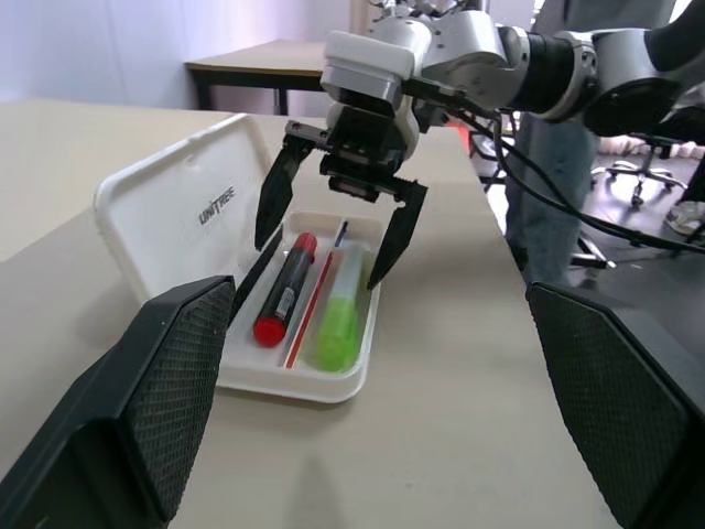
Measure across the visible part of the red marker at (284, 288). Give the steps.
Actual size ≈ 1.6 cm
Opposite edges: (274, 283), (298, 295)
Size in pixels = √((298 - 274)² + (295 - 283)²) = 27 px
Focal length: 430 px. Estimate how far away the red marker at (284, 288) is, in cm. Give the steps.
Depth = focal length × actual size / size in pixels = 430 × 1.6 / 27 = 25.5 cm
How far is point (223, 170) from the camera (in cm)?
29.0
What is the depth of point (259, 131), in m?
0.344
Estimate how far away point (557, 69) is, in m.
0.312
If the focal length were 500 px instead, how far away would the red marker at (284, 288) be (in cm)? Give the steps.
Depth = focal length × actual size / size in pixels = 500 × 1.6 / 27 = 29.6 cm
